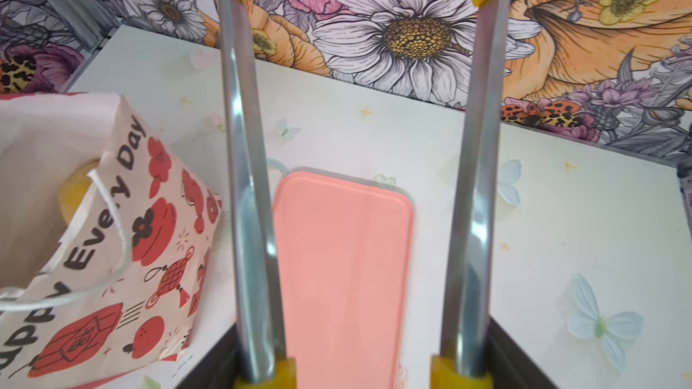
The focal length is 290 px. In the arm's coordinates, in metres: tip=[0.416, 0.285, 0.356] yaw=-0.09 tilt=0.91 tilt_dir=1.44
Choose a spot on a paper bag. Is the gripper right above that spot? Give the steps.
Paper bag: pixel (47, 349)
Going straight down, the gripper lands at: (350, 305)
Offset right in the picture ≈ -0.205 m
Offset up in the picture ≈ -0.024 m
Picture right, in the arm's axes = (cos(yaw), sin(yaw)) = (cos(-0.09), sin(-0.09)) = (0.996, -0.090)
Picture up, in the arm's axes = (-sin(yaw), cos(yaw)) = (0.090, 0.996)
Move = offset right × picture right + offset up × picture up = -0.205 × (0.996, -0.090) + (-0.024) × (0.090, 0.996) = (-0.206, -0.005) m
Target = tip + move = (0.416, 0.285) + (-0.206, -0.005) = (0.210, 0.280) m
Length of the move = √((-0.206)² + (-0.005)²) = 0.206 m
Lined up (within 0.02 m)? 0.206 ≥ 0.02, so no
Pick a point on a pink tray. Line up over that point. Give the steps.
Pink tray: pixel (341, 222)
Going straight down, the gripper lands at: (350, 305)
Offset right in the picture ≈ -0.016 m
Offset up in the picture ≈ 0.104 m
Picture right, in the arm's axes = (cos(yaw), sin(yaw)) = (cos(-0.09), sin(-0.09)) = (0.996, -0.090)
Picture up, in the arm's axes = (-sin(yaw), cos(yaw)) = (0.090, 0.996)
Move = offset right × picture right + offset up × picture up = -0.016 × (0.996, -0.090) + 0.104 × (0.090, 0.996) = (-0.007, 0.105) m
Target = tip + move = (0.416, 0.285) + (-0.007, 0.105) = (0.409, 0.390) m
Length of the move = √((-0.007)² + 0.105²) = 0.105 m
Lined up before moving (within 0.02 m)? 0.105 ≥ 0.02, so no
